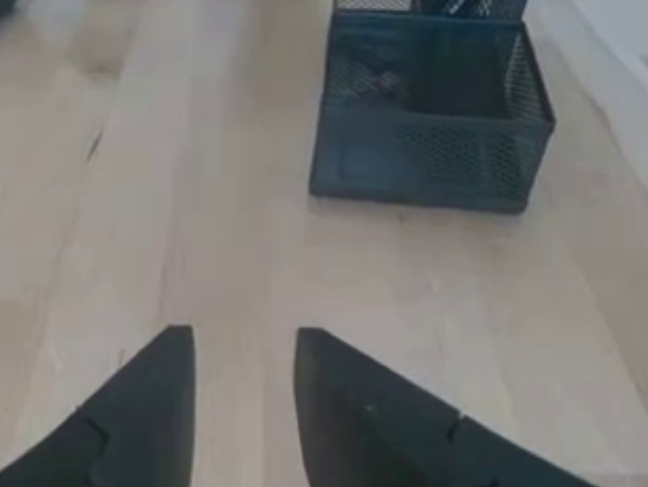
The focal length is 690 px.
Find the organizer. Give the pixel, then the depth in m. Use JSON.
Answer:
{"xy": [430, 75], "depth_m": 0.417}

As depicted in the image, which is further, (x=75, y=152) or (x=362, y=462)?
(x=75, y=152)

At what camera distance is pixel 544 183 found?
1.236 ft

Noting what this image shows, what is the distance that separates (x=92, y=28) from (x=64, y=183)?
0.190 m

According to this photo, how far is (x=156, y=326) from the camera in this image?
28.7 centimetres

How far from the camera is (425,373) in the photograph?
0.925 feet

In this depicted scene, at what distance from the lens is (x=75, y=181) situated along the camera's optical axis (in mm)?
358

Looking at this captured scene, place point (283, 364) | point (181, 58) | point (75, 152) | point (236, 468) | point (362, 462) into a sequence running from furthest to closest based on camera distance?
point (181, 58) → point (75, 152) → point (283, 364) → point (236, 468) → point (362, 462)

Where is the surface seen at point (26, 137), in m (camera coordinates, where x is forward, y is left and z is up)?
(0.386, 0.176, 0.064)

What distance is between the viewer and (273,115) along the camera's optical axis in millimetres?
414

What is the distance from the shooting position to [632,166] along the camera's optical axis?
0.391 m

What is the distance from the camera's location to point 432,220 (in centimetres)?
35.2

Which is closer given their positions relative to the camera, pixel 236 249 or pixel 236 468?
pixel 236 468

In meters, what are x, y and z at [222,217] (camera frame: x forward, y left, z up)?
(0.343, 0.051, 0.013)

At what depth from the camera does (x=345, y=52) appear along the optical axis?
0.418 m

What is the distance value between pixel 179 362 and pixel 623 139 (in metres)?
0.371

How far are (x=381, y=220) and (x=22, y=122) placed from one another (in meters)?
0.225

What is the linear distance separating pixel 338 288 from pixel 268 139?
0.120m
